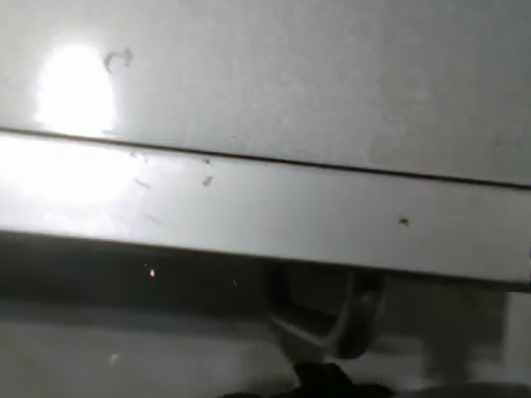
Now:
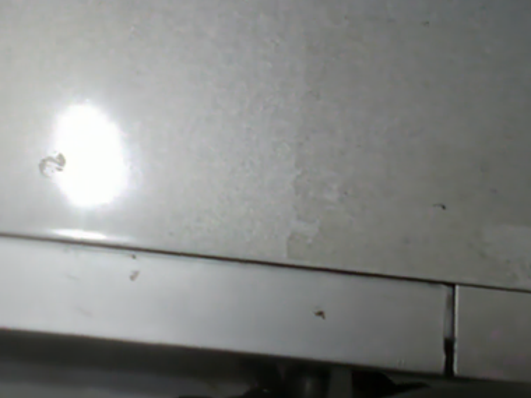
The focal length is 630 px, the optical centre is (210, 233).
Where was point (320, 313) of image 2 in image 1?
[404, 221]
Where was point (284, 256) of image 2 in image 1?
[368, 160]
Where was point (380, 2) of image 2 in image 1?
out of view
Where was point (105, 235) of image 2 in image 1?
[177, 138]
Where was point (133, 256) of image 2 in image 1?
[206, 160]
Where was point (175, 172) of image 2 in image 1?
[250, 69]
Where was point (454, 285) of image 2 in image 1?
out of view
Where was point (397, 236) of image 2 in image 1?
[487, 139]
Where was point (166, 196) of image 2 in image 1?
[242, 95]
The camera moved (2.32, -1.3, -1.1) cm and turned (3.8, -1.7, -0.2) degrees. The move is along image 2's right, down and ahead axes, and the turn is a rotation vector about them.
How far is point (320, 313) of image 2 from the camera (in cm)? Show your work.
Match in image 1: (404, 221)
Lens distortion: small
Corrected for the turn = (404, 221) rotated by (-3.8, 1.7, 0.2) degrees = (425, 264)
Disparity in x = 425 − 320 = 105 px
Pixels from centre = 425 − 210 = 215 px
Depth = (focal length × move right − pixels from centre × move ahead) / disparity = (630 × 2.32 − 215 × (-1.1)) / 105 = (1461.6 − (-236.5)) / 105 = 1698.1 / 105 = 16.2 cm
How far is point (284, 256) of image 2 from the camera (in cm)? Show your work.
Match in image 1: (368, 160)
Lens distortion: small
Corrected for the turn = (368, 160) rotated by (-3.8, 1.7, 0.2) degrees = (387, 202)
Disparity in x = 387 − 284 = 103 px
Pixels from centre = 387 − 210 = 177 px
Depth = (focal length × move right − pixels from centre × move ahead) / disparity = (630 × 2.32 − 177 × (-1.1)) / 103 = (1461.6 − (-194.7)) / 103 = 1656.3 / 103 = 16.1 cm
